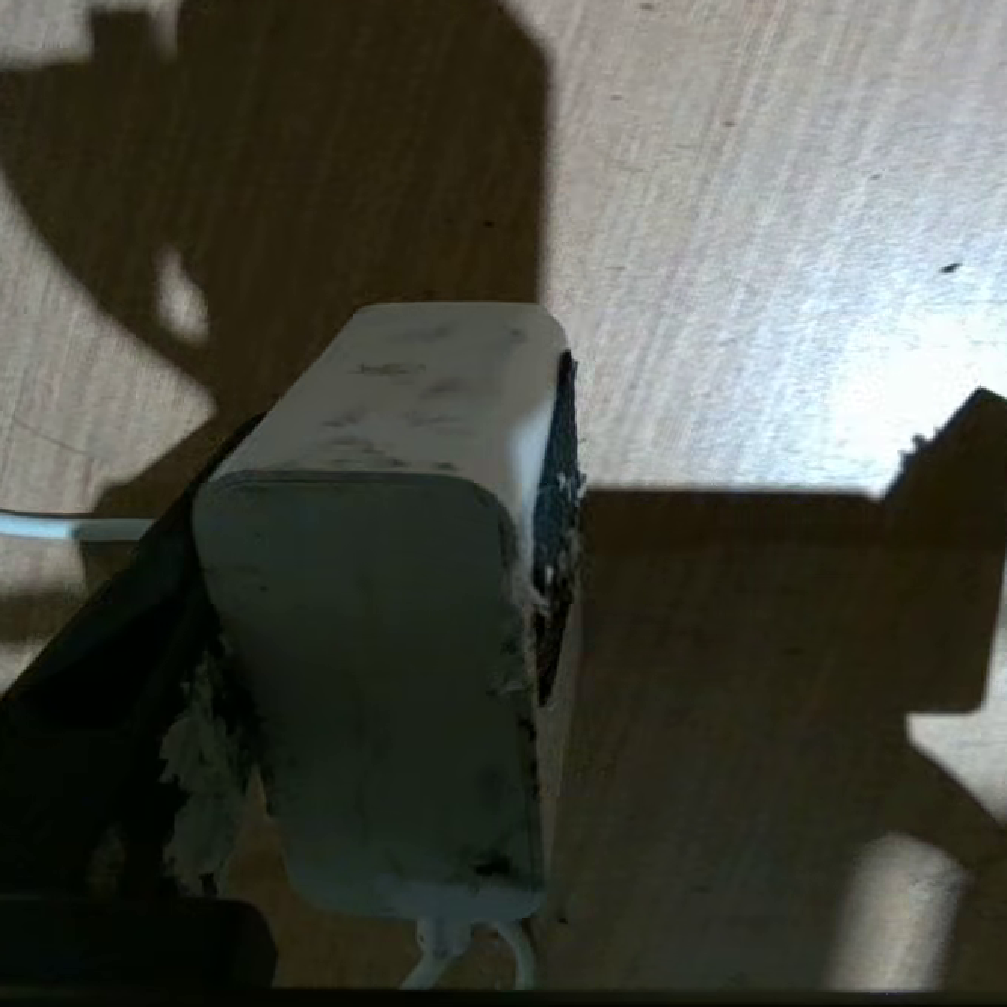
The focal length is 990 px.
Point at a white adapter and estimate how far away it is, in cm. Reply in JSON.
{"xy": [390, 506], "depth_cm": 8.0}
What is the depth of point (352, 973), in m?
0.153
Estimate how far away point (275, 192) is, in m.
0.132
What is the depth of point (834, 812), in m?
0.143
